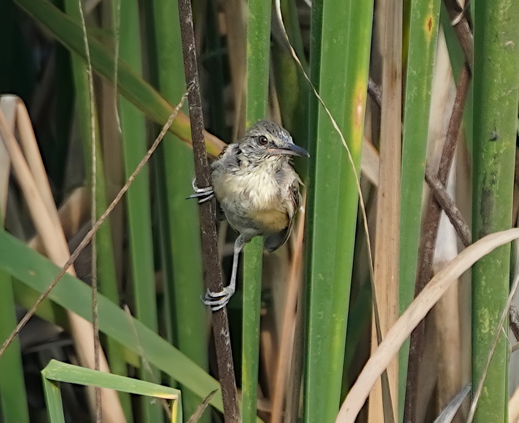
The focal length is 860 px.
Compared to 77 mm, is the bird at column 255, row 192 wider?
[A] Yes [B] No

B

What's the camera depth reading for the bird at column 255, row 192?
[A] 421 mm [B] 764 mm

A

